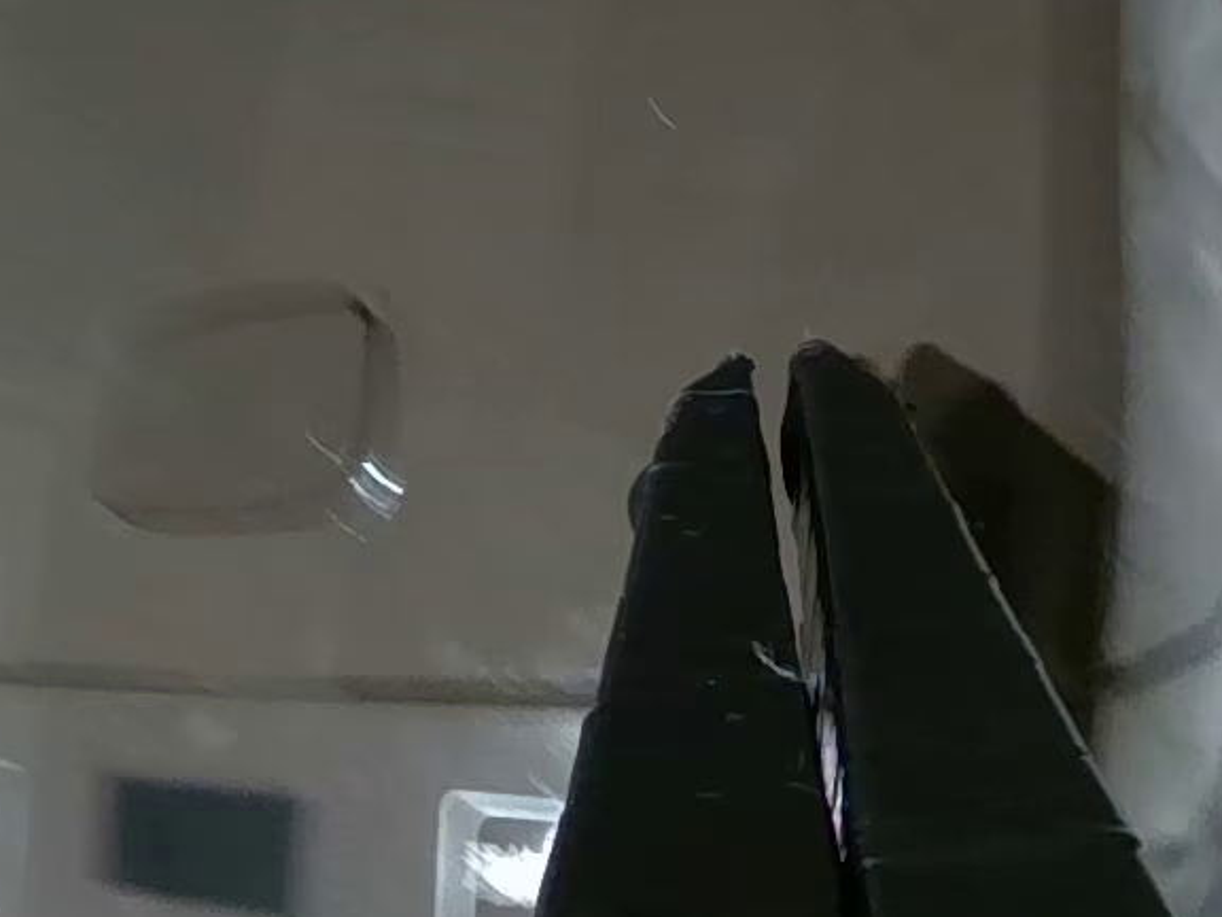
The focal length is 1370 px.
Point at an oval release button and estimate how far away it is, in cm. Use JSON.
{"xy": [247, 408], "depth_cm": 19.0}
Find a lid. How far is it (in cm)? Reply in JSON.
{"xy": [597, 117], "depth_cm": 17.2}
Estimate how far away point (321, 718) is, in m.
0.17
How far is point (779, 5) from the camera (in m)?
0.16
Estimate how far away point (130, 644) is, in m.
0.20
